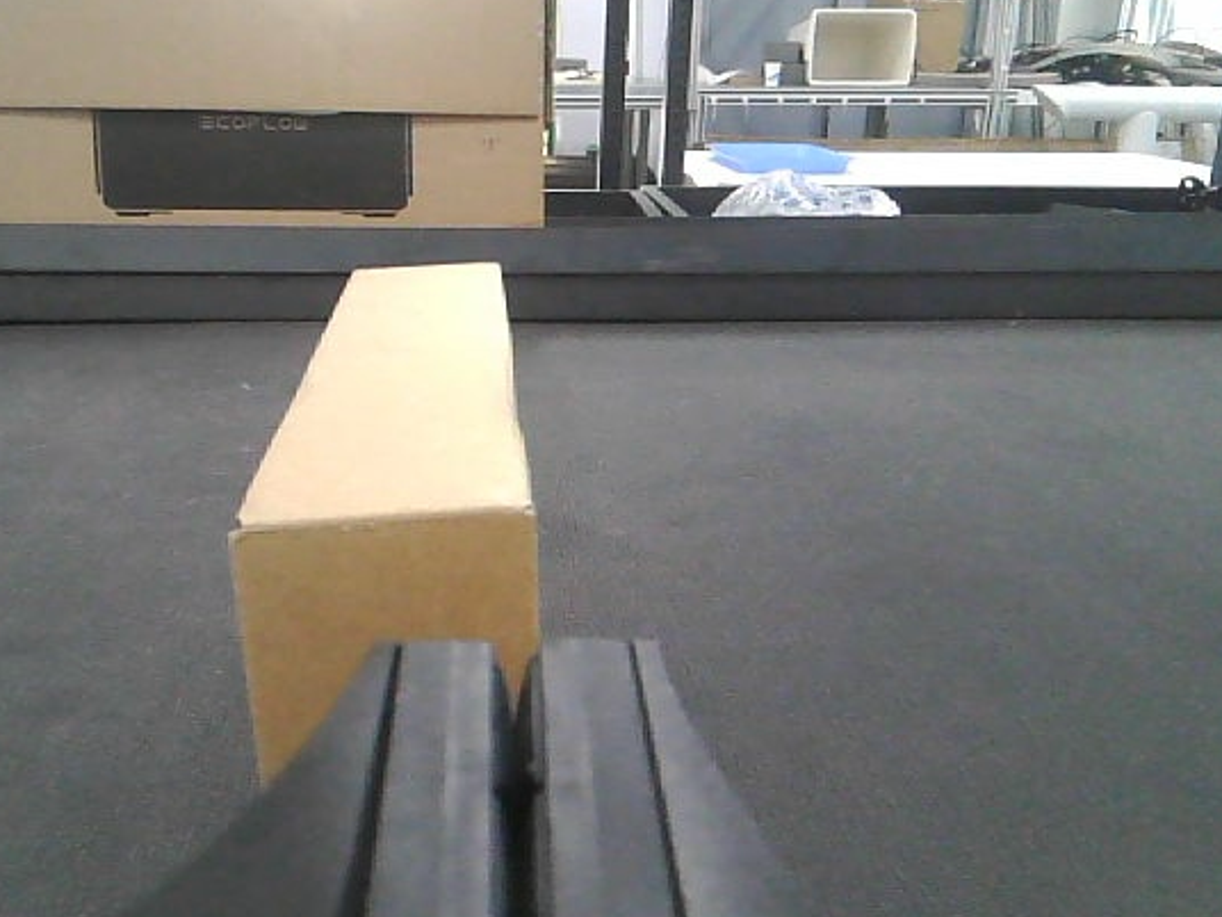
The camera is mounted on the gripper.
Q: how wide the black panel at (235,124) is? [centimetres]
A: About 7.5 cm across.
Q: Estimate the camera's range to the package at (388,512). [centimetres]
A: Around 19.5 cm.
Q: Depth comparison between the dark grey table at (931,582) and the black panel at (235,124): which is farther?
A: The black panel is deeper.
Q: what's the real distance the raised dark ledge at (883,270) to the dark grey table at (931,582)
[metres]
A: It comes to 0.487 m.
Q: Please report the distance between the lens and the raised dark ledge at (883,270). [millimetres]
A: It's 938 mm away.
